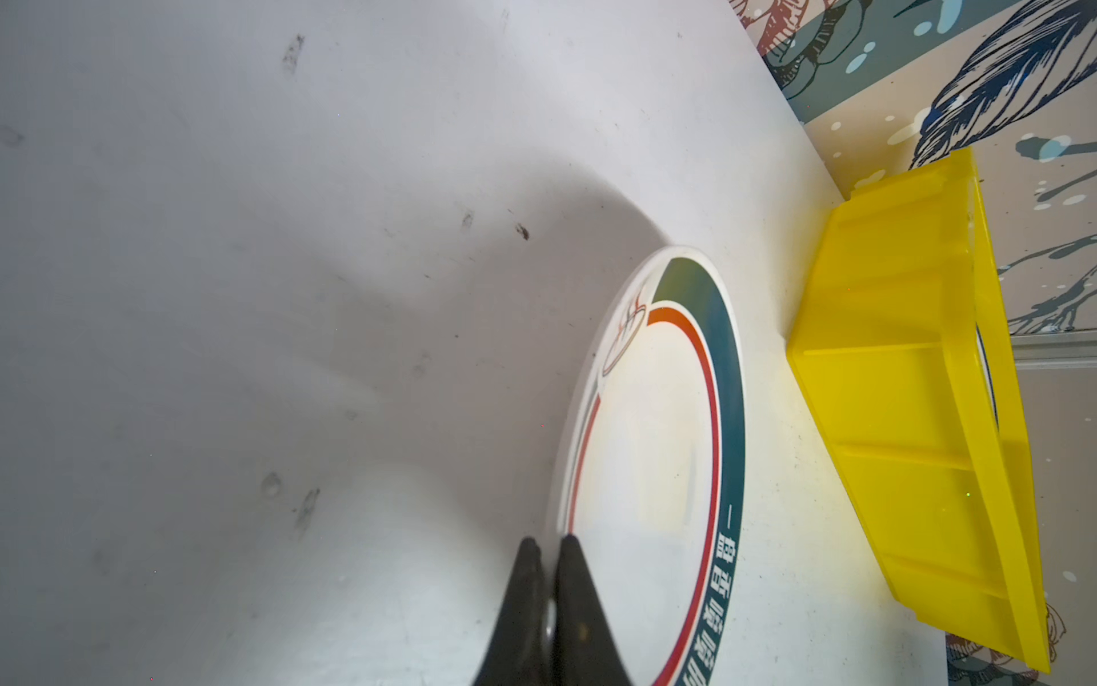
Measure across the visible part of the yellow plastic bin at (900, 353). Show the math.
Actual size: about 40.7 cm
Opposite edges: (868, 186), (953, 633)
Apparent size = sqrt((953 - 868)^2 + (633 - 186)^2) = 455 px
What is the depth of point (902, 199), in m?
0.321
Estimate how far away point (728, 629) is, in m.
0.212
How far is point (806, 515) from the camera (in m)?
0.288
